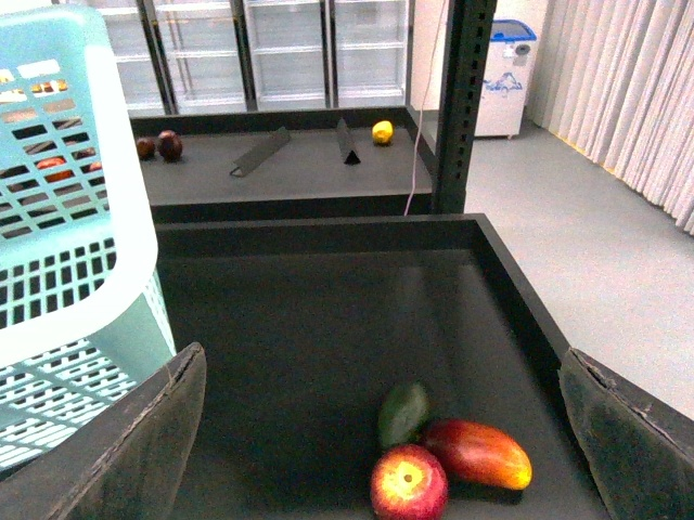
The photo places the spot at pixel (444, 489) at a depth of 17 inches.
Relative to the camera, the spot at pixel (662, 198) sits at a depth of 95 inches.
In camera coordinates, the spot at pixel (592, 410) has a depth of 3 inches.
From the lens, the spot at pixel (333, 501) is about 19 inches away.
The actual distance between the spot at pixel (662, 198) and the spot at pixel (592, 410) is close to 116 inches.
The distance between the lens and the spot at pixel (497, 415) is 22 inches.
